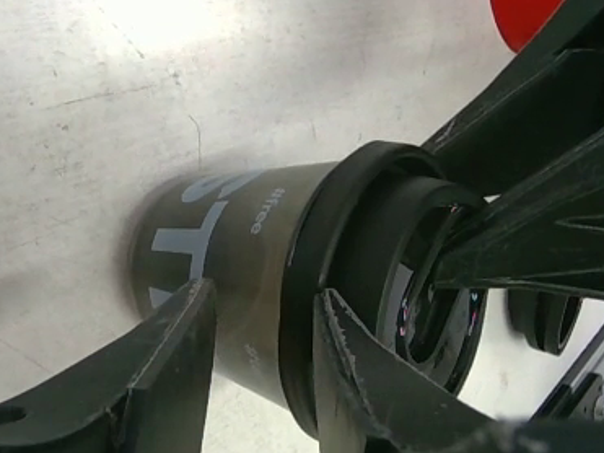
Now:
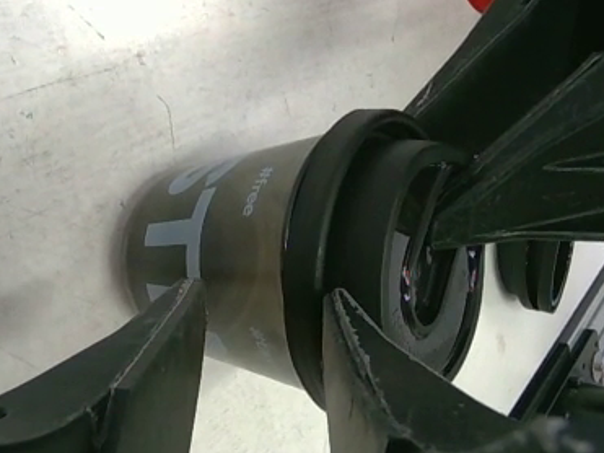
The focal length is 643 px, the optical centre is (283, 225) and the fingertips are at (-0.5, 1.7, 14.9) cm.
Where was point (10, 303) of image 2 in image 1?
[29, 307]
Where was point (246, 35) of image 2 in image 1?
[281, 61]
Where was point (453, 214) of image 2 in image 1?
[459, 256]
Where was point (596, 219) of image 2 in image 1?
[602, 277]
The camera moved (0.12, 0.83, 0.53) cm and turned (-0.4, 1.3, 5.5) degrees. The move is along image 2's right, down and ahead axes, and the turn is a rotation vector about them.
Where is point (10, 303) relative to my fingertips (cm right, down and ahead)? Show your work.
In image 1: (29, 307)
Lens distortion: small
With the camera's turn undone = (29, 307) rotated by (0.4, -1.3, -5.5) degrees = (21, 328)
Parallax in y = 328 - 303 = 25 px
Pixels from centre = 328 - 225 = 103 px
Depth = (focal length · move down - pixels from centre · move ahead) / parallax = (643 · 0.83 - 103 · 0.53) / 25 = (533.69 - 54.59) / 25 = 479.1 / 25 = 19.2 cm
Right of the camera = (x - centre x) · depth / focal length = (10 - 283) · 19.2 / 643 = -8.2 cm
Down from the camera = (y - centre y) · depth / focal length = (303 - 225) · 19.2 / 643 = 2.3 cm
From the fingertips = (right, down, depth) - fingertips = (-8.2, 2.3, 19.2) - (-0.5, 1.7, 14.9) = (-7.7, 0.6, 4.3) cm
If I closed now, would that point be between the fingertips? no
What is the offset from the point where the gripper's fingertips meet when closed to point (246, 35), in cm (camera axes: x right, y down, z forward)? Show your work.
In image 1: (281, 61)
Lens distortion: small
With the camera's turn undone = (281, 61) rotated by (0.4, -1.3, -5.5) degrees = (250, 58)
Parallax in y = 58 - 35 = 23 px
Pixels from centre = 58 - 225 = -167 px
Depth = (focal length · move down - pixels from centre · move ahead) / parallax = (643 · 0.83 - (-167) · 0.53) / 23 = (533.69 - (-88.51)) / 23 = 622.2 / 23 = 27.1 cm
Right of the camera = (x - centre x) · depth / focal length = (246 - 283) · 27.1 / 643 = -1.6 cm
Down from the camera = (y - centre y) · depth / focal length = (35 - 225) · 27.1 / 643 = -8.0 cm
From the fingertips = (right, down, depth) - fingertips = (-1.6, -8.0, 27.1) - (-0.5, 1.7, 14.9) = (-1.1, -9.7, 12.2) cm
If I closed now, would that point be between the fingertips? no
